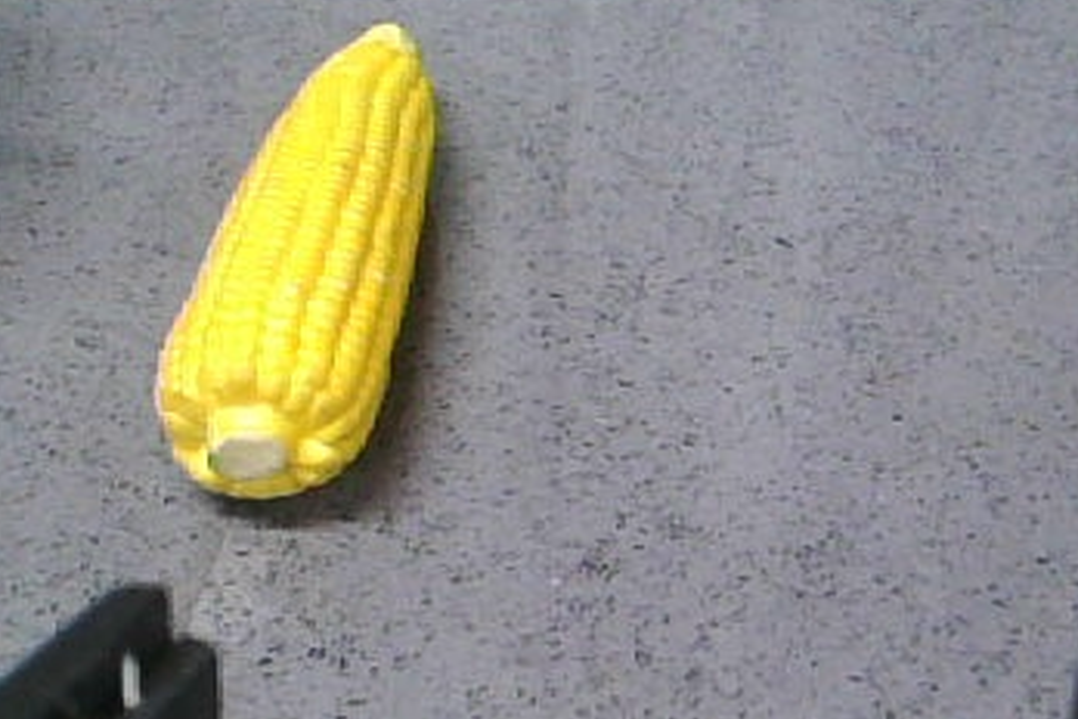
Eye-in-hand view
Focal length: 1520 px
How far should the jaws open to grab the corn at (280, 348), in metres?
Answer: roughly 0.048 m
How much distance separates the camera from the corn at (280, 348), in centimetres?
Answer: Its depth is about 32.8 cm.
